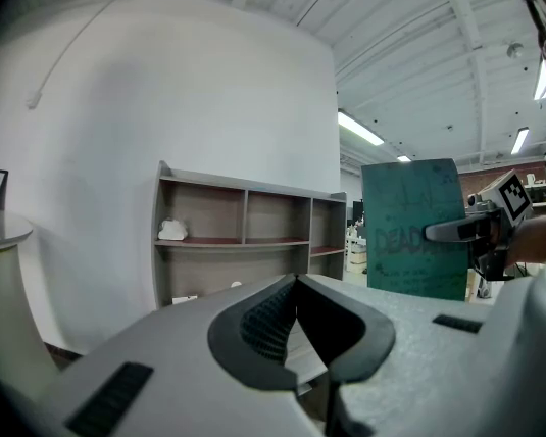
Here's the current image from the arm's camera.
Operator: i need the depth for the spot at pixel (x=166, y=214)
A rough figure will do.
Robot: 56 centimeters
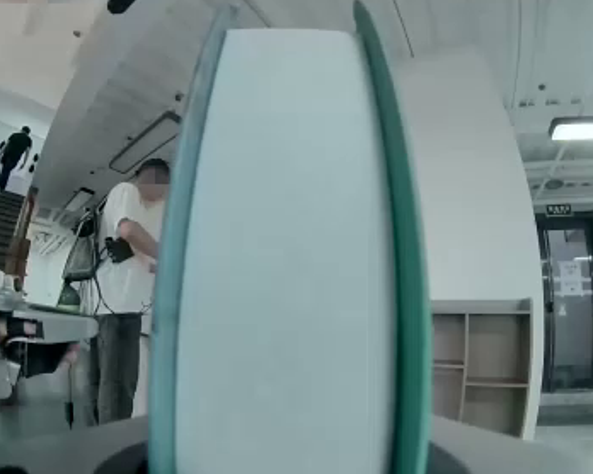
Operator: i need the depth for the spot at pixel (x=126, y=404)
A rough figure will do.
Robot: 101 centimeters
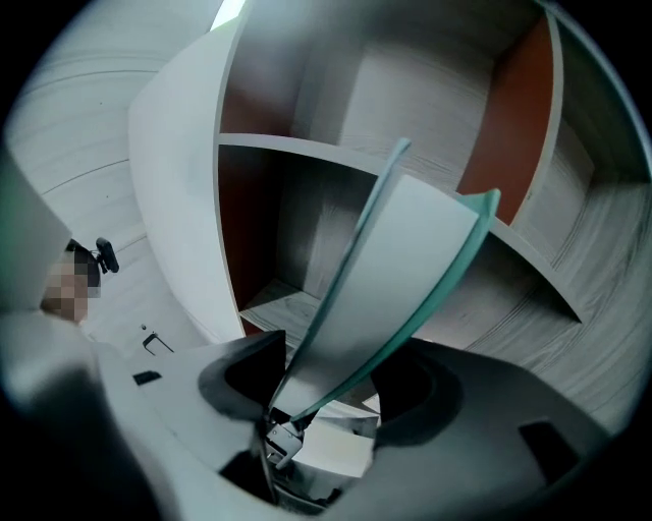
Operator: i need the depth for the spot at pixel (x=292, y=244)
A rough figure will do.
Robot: 32 centimeters
